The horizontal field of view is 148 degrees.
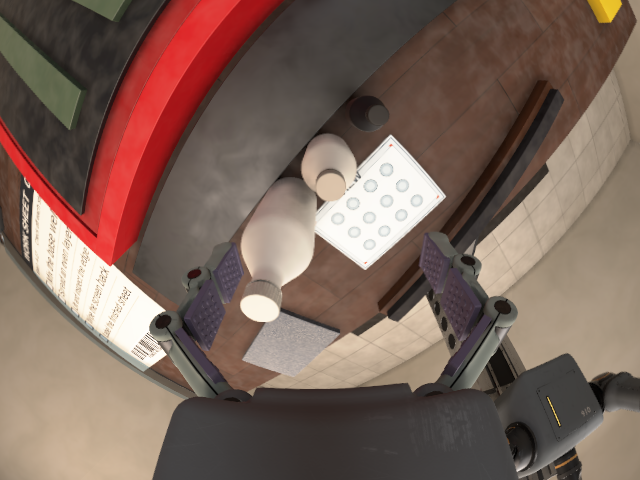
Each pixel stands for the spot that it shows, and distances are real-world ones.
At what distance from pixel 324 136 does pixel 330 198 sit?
0.468 feet

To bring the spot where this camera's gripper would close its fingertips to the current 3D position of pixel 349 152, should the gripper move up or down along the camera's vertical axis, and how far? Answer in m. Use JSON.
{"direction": "up", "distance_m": 0.113}

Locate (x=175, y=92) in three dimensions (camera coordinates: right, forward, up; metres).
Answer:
(-0.188, 0.245, 0.192)

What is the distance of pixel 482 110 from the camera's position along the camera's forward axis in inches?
13.16

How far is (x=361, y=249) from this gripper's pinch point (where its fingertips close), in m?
0.346

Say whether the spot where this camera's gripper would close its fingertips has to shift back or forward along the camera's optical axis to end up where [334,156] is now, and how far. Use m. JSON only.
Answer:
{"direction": "forward", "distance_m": 0.128}

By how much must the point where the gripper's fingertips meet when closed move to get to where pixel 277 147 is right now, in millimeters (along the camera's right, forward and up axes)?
(-72, 225, 152)

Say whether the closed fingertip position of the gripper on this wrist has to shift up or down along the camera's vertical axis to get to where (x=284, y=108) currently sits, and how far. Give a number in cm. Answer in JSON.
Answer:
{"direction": "up", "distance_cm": 20.5}

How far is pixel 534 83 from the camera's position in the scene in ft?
0.941

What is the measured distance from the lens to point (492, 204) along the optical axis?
0.368m

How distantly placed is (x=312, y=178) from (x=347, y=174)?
0.040m

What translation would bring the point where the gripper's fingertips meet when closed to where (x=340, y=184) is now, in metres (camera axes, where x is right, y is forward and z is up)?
(0.014, 0.094, 0.061)

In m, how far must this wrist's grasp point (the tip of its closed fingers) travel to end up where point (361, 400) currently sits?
0.097

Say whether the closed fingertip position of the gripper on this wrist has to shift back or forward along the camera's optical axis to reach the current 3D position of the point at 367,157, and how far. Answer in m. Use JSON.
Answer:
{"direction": "forward", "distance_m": 0.251}

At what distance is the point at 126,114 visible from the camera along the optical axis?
0.806 ft

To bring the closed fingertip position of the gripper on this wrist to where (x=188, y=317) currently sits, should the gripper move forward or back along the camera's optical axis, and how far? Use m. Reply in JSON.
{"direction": "back", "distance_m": 0.054}

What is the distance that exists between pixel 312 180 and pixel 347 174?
41mm

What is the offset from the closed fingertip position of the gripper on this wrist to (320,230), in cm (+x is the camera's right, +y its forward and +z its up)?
(-0.5, 31.8, 2.5)

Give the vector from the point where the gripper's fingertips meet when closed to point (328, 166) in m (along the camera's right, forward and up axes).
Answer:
(0.003, 0.119, 0.086)

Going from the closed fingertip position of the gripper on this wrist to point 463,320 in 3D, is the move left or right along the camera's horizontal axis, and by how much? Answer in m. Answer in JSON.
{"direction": "right", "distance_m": 0.053}
